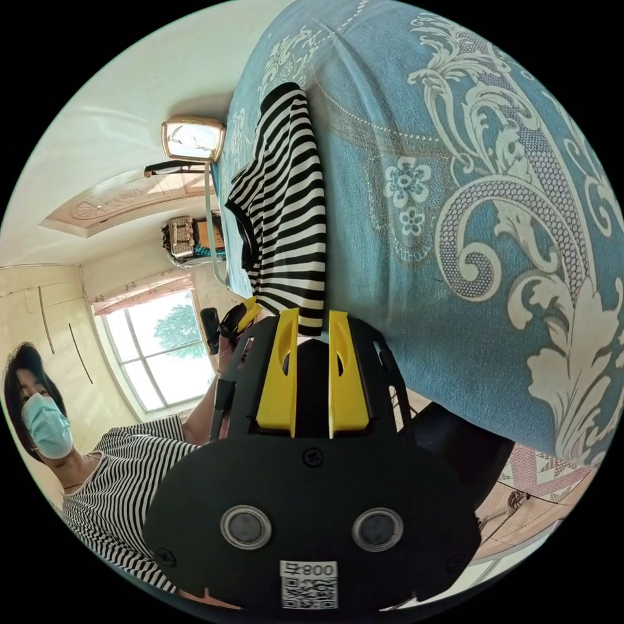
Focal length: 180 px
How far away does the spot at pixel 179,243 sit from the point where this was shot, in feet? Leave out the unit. 5.5
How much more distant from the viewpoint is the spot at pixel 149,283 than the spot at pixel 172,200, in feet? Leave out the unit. 2.5
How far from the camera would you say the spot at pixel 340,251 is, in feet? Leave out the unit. 0.5
